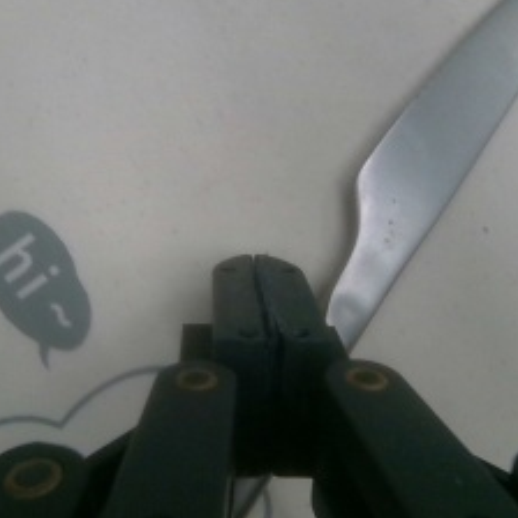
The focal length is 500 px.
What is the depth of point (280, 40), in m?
0.118
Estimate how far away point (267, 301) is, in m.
0.082
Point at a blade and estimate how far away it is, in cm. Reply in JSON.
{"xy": [431, 146], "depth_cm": 11.9}
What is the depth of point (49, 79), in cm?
11.2
